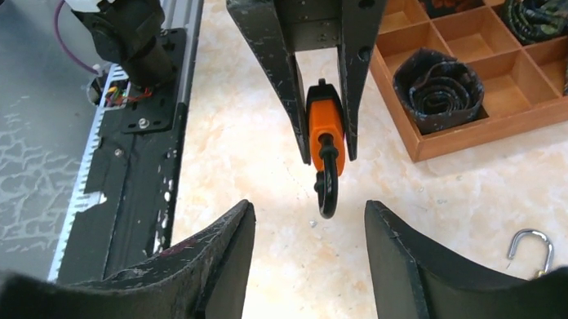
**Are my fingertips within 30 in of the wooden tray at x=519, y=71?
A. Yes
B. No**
A.

